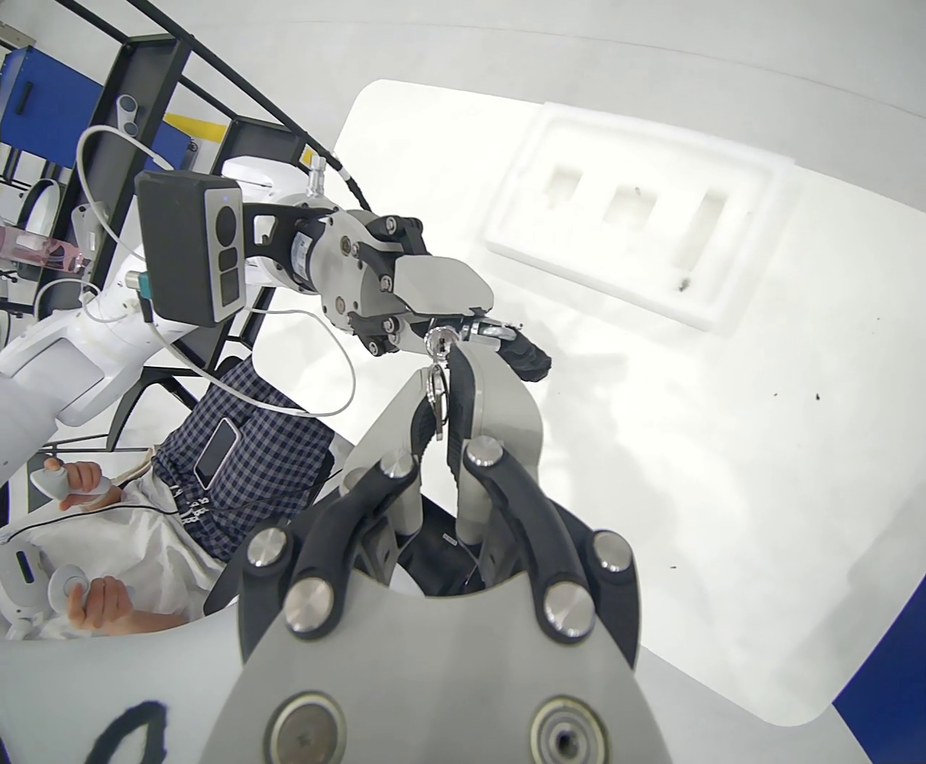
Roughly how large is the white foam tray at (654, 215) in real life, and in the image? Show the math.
Physical size: about 32.1 cm
Edge pixels: (515, 158), (759, 249)
Apparent size = sqrt((759 - 515)^2 + (249 - 158)^2) = 260 px
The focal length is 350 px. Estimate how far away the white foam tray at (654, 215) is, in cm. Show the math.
Distance = focal length * physical size / apparent size = 350 * 32.1 / 260 = 43.2 cm
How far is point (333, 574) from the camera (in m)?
0.060
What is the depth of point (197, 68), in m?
1.851
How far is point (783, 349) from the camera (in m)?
0.372
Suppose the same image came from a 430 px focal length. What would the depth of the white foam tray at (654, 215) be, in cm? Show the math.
Distance = focal length * physical size / apparent size = 430 * 32.1 / 260 = 53.1 cm
